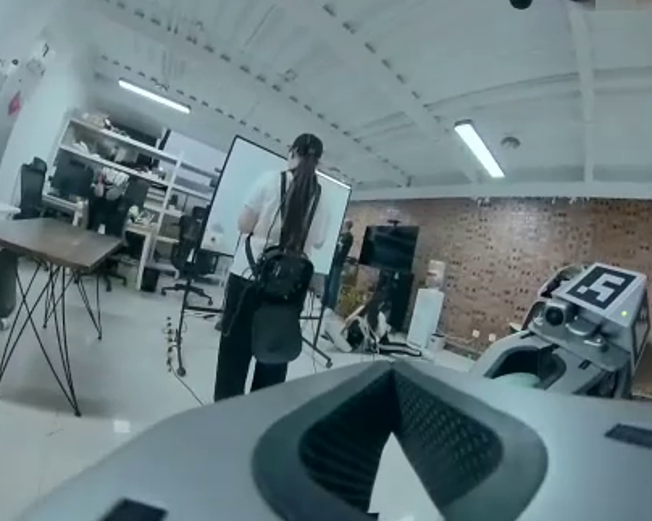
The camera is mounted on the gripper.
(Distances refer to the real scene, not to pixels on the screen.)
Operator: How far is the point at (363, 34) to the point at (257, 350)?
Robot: The distance is about 284.8 centimeters.
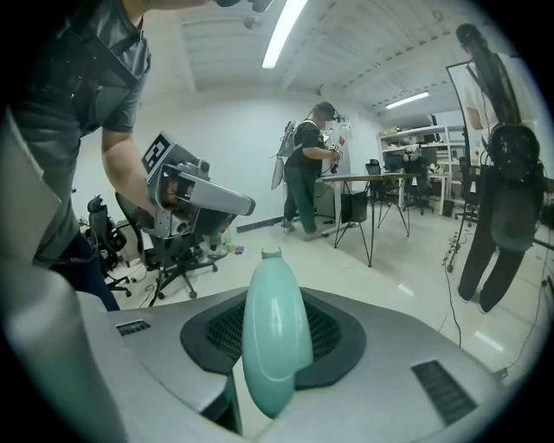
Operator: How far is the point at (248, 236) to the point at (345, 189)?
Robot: The distance is about 202.1 centimeters.
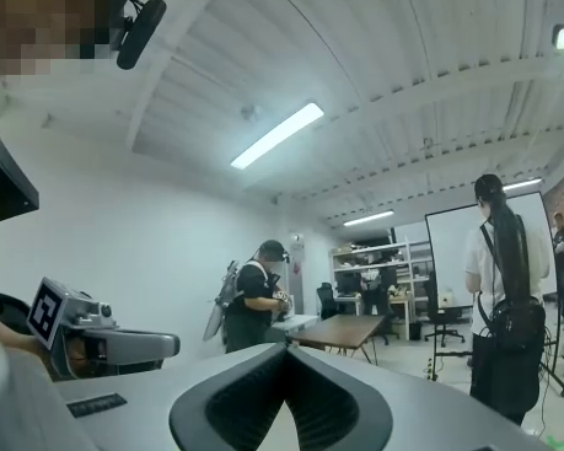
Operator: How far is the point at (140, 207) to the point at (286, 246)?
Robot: The distance is about 274.1 centimeters.
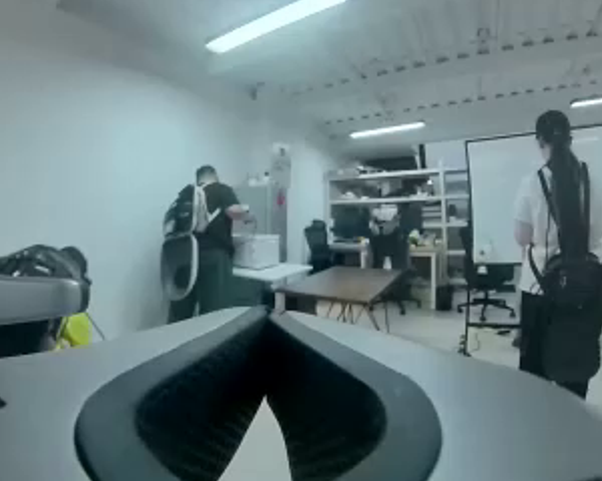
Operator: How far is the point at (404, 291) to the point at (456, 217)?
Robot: The distance is about 168.0 centimeters.
